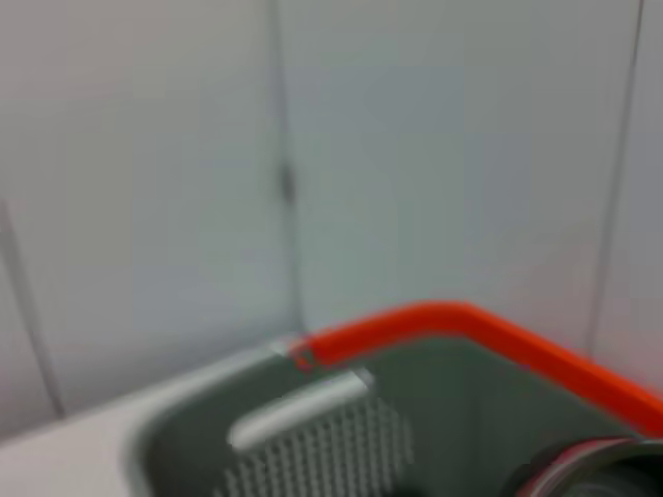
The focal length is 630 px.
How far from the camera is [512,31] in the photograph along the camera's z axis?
0.412 metres

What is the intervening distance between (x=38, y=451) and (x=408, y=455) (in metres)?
0.377

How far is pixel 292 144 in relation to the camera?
27.10 inches

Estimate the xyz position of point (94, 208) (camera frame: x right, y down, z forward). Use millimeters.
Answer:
(-246, -43, 641)

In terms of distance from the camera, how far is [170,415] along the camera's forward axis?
1.213 feet

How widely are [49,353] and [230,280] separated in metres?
0.209

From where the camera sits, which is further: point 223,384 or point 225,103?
point 225,103

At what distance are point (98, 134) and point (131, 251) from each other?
131 mm

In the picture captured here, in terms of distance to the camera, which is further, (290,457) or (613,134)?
(290,457)

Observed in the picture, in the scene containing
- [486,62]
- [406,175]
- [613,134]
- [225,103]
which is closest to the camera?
[613,134]

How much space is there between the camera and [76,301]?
67.4 cm

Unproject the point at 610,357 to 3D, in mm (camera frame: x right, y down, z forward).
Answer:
(178, 70, 413)

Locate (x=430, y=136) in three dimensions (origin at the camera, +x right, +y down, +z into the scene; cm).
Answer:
(7.5, -9.2, 50.4)

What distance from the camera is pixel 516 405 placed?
0.437m

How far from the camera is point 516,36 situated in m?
0.410

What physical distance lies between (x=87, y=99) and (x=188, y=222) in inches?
6.39

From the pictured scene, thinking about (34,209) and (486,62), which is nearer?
(486,62)

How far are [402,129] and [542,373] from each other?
0.231 metres

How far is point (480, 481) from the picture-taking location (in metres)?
0.498

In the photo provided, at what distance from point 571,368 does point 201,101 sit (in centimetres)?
44.0

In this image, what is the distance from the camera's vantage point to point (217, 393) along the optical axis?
390mm

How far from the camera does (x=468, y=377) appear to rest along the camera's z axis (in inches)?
18.29

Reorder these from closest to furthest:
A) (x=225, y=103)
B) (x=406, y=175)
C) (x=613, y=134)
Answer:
(x=613, y=134), (x=406, y=175), (x=225, y=103)
